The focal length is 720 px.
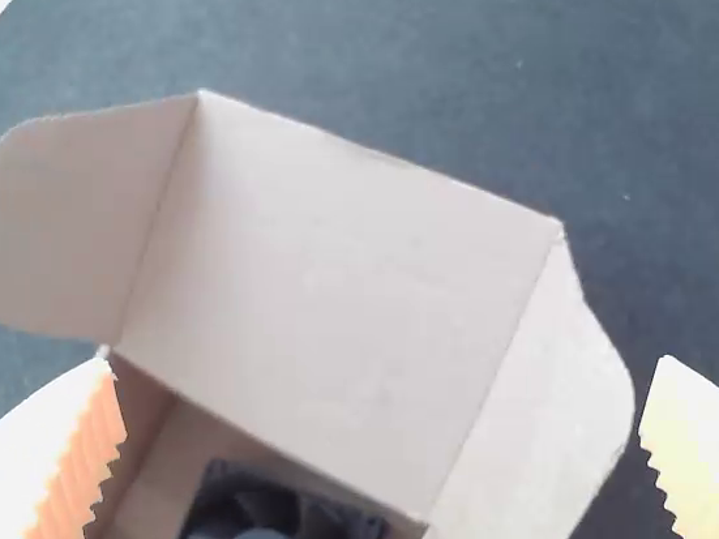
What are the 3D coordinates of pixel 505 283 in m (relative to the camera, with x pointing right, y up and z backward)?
(0.052, -0.005, -0.251)

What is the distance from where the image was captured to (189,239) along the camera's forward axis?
0.965 ft

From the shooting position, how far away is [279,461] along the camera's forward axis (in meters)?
0.369

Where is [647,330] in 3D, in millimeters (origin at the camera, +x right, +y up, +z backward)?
(162, -35, -377)

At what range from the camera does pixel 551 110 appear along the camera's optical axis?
1.468 feet

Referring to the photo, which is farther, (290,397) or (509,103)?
(509,103)

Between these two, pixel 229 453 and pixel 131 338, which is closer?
pixel 131 338

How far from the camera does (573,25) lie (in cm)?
47.8

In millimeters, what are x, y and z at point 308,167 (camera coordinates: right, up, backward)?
(-20, 39, -276)

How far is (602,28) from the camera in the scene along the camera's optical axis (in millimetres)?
474

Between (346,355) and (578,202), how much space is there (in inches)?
8.37

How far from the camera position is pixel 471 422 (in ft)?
0.838

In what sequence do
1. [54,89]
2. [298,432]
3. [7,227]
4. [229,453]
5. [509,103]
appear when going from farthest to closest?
[54,89] > [509,103] > [229,453] > [298,432] > [7,227]

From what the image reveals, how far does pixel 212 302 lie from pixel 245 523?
12.4 centimetres

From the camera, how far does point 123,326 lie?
1.008ft

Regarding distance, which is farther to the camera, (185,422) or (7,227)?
(185,422)

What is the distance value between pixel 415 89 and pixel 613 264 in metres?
0.176

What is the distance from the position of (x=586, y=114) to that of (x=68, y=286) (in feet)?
1.101

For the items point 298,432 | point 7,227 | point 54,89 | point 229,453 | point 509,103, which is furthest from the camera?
point 54,89

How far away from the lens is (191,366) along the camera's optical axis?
0.969 ft

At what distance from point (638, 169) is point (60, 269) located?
1.116 feet

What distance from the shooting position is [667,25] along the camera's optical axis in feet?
1.539

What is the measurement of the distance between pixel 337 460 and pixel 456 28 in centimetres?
33.7
